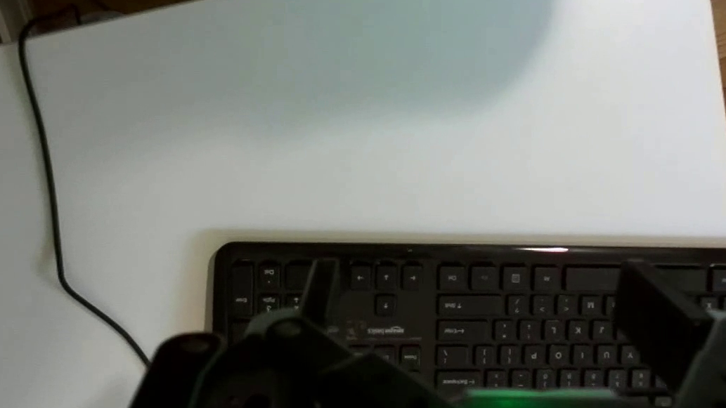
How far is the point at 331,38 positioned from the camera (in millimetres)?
371

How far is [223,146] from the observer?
37.3 centimetres

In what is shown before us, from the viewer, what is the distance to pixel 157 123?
1.213ft

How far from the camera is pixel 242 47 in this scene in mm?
369

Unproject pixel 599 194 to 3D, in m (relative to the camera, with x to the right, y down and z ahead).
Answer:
(0.180, -0.007, 0.390)

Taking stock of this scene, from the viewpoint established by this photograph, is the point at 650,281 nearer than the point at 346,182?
Yes

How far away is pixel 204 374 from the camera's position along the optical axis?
0.10 m

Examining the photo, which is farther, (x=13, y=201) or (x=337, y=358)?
(x=13, y=201)

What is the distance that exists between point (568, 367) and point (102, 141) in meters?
0.38

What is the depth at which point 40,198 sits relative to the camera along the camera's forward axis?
0.37m

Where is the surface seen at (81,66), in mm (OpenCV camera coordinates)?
(-193, -94, 364)

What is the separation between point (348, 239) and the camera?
38.4cm

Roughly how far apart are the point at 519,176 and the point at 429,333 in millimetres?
135

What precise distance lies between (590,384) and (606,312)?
2.21 inches

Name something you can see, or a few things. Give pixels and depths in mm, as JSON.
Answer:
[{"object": "enter key", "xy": [462, 331], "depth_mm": 375}]

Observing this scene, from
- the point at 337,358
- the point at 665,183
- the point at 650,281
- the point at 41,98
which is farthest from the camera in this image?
the point at 665,183

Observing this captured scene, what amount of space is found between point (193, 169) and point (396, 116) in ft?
0.49

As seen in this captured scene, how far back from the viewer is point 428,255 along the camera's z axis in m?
0.38
